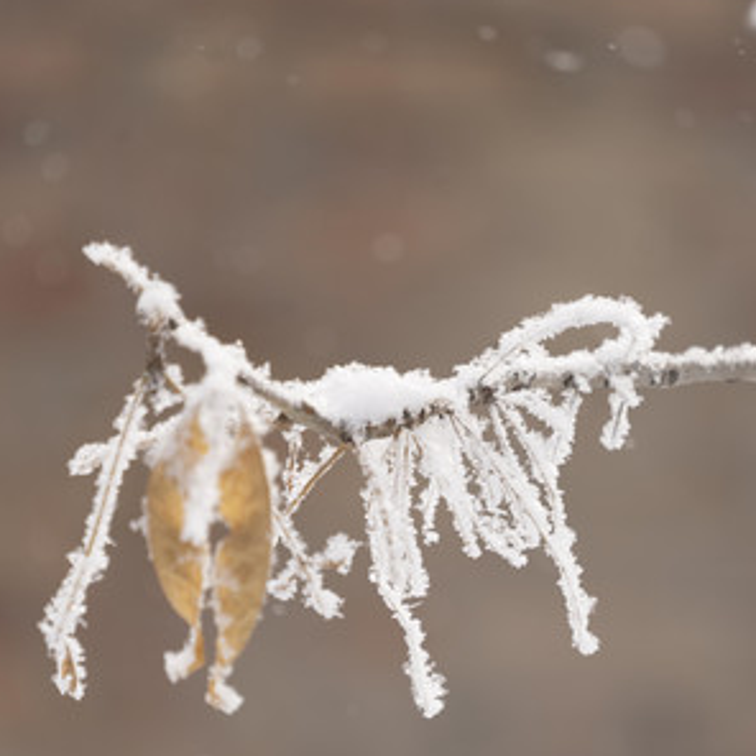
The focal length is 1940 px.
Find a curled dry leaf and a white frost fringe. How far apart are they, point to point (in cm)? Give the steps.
Curled dry leaf: pixel (228, 552), depth ≈ 24.1 cm
White frost fringe: pixel (90, 545), depth ≈ 25.3 cm
Offset in the image plane ≈ 1.9 cm
Depth offset = 25.3 - 24.1 = 1.2 cm
Total distance = sqrt(offset in the image plane^2 + depth offset^2) = sqrt(1.9^2 + 1.2^2) = 2.2 cm
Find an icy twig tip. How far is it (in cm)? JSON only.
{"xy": [139, 282], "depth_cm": 24.8}
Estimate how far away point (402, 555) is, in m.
0.271
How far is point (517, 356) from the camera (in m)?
0.272
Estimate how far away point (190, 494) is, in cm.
23.9
